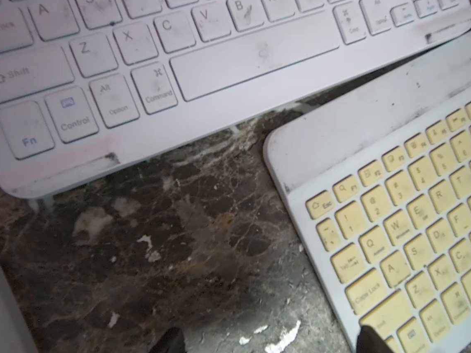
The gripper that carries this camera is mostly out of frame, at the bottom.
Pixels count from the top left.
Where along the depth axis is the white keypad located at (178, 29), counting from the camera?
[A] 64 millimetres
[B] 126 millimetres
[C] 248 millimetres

[B] 126 millimetres

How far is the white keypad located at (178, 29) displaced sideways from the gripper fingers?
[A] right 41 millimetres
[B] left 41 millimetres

[B] left 41 millimetres

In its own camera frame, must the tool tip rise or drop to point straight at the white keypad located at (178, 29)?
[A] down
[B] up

[B] up

